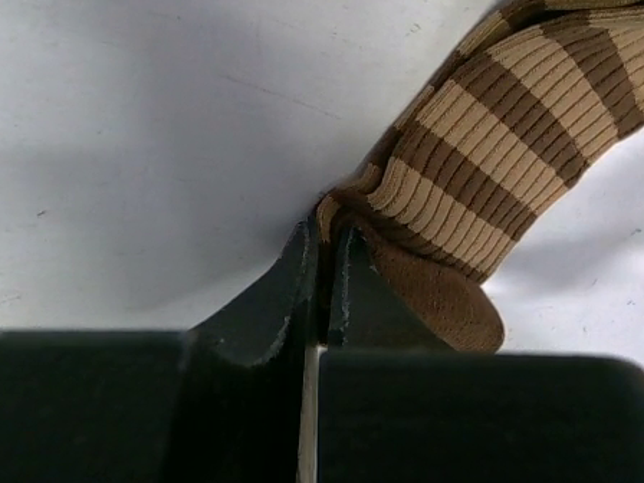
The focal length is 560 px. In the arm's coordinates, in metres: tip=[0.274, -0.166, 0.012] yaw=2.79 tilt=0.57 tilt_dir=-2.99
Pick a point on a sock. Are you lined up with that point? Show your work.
Sock: at (568, 66)
Where the gripper would land: (324, 222)
Offset right in the image ≈ 0.074 m
Offset up in the image ≈ 0.034 m
Image right, in the arm's axes = (cos(yaw), sin(yaw)) = (cos(2.79), sin(2.79)) = (-0.939, 0.344)
Image up, in the arm's axes = (-sin(yaw), cos(yaw)) = (-0.344, -0.939)
Move = offset right × image right + offset up × image up = 0.074 × (-0.939, 0.344) + 0.034 × (-0.344, -0.939) = (-0.081, -0.006) m
New position = tip + move = (0.274, -0.166) + (-0.081, -0.006) = (0.193, -0.172) m
Distance to move = √((-0.081)² + (-0.006)²) = 0.081 m
Lined up (within 0.02 m)? 0.081 ≥ 0.02, so no
